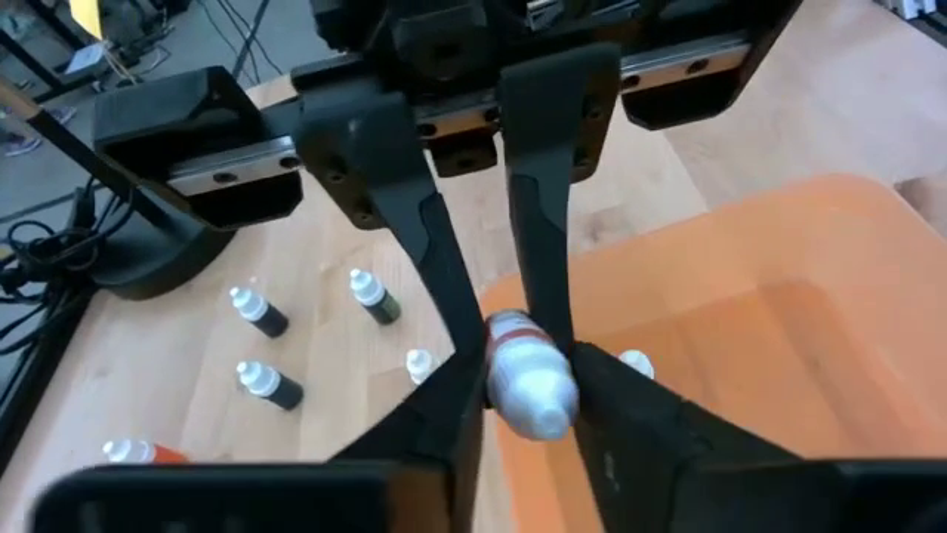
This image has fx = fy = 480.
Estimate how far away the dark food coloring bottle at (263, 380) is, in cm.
30.9
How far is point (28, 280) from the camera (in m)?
0.435
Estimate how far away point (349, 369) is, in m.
0.312
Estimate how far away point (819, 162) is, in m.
0.297
